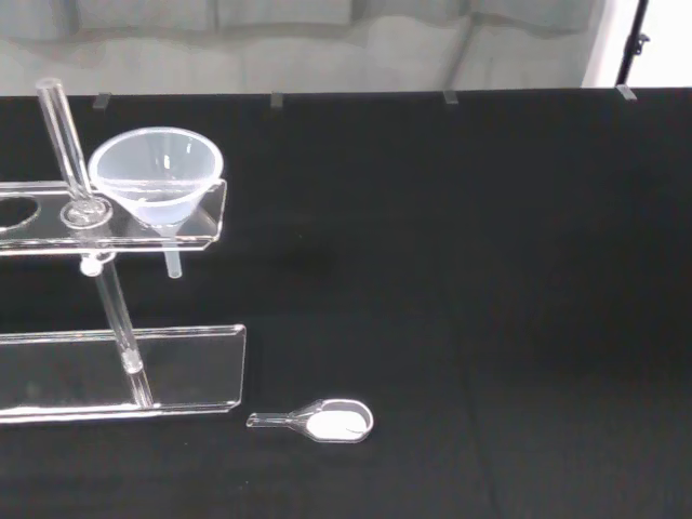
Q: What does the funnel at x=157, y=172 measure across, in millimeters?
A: It's about 76 mm across.
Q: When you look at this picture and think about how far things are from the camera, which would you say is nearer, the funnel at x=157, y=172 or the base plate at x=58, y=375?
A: The funnel sits closer.
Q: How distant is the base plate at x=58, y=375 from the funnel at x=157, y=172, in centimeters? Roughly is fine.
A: That's roughly 24 cm.
